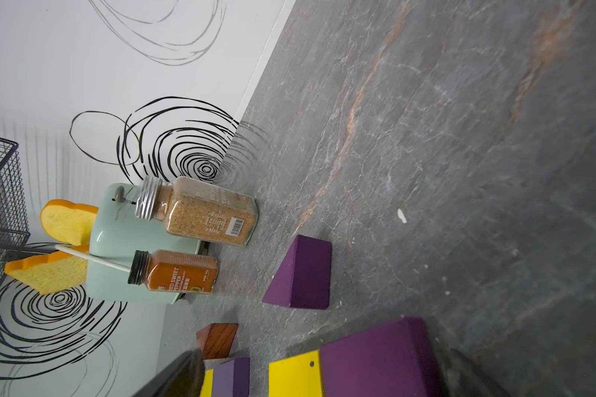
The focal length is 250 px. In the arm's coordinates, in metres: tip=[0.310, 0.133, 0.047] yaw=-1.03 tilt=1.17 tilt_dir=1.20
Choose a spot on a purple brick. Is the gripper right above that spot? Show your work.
Purple brick: at (375, 367)
Spot straight below the gripper: (374, 356)
Gap right in the image ≈ 0.000 m
Gap up in the image ≈ -0.004 m
Image right, in the arm's axes = (cos(yaw), sin(yaw)) = (cos(-1.03), sin(-1.03)) = (0.515, -0.857)
Image up, in the arm's axes = (-sin(yaw), cos(yaw)) = (0.857, 0.515)
Move = gap right × image right + gap up × image up = 0.000 × (0.515, -0.857) + (-0.004) × (0.857, 0.515) = (-0.003, -0.002) m
New position = tip + move = (0.310, 0.133) + (-0.003, -0.002) = (0.307, 0.131) m
Distance to move = √((-0.003)² + (-0.002)²) = 0.004 m
Lined up (within 0.02 m)? 0.004 < 0.02, so yes
